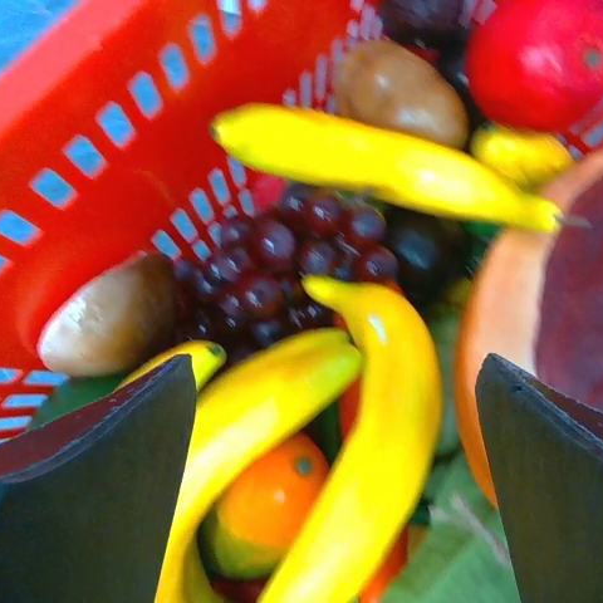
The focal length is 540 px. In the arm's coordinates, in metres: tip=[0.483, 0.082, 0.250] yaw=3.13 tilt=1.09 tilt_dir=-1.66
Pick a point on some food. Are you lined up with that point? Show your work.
Food: at (393, 93)
Where the gripper would land if lowered vertically: (312, 379)
Offset right in the image ≈ 0.046 m
Offset up in the image ≈ 0.159 m
Image right, in the arm's axes = (cos(yaw), sin(yaw)) = (cos(3.13), sin(3.13)) = (-1.000, 0.012)
Image up, in the arm's axes = (-sin(yaw), cos(yaw)) = (-0.012, -1.000)
Move = offset right × image right + offset up × image up = 0.046 × (-1.000, 0.012) + 0.159 × (-0.012, -1.000) = (-0.048, -0.158) m
New position = tip + move = (0.483, 0.082) + (-0.048, -0.158) = (0.435, -0.076) m
Distance to move = √((-0.048)² + (-0.158)²) = 0.165 m
Lined up (within 0.02 m)? 0.165 ≥ 0.02, so no
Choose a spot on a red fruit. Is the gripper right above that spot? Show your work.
Red fruit: at (545, 55)
Where the gripper would land if lowered vertically: (312, 379)
Offset right in the image ≈ 0.112 m
Offset up in the image ≈ 0.157 m
Image right, in the arm's axes = (cos(yaw), sin(yaw)) = (cos(3.13), sin(3.13)) = (-1.000, 0.012)
Image up, in the arm's axes = (-sin(yaw), cos(yaw)) = (-0.012, -1.000)
Move = offset right × image right + offset up × image up = 0.112 × (-1.000, 0.012) + 0.157 × (-0.012, -1.000) = (-0.114, -0.156) m
New position = tip + move = (0.483, 0.082) + (-0.114, -0.156) = (0.369, -0.074) m
Distance to move = √((-0.114)² + (-0.156)²) = 0.193 m
Lined up (within 0.02 m)? 0.193 ≥ 0.02, so no
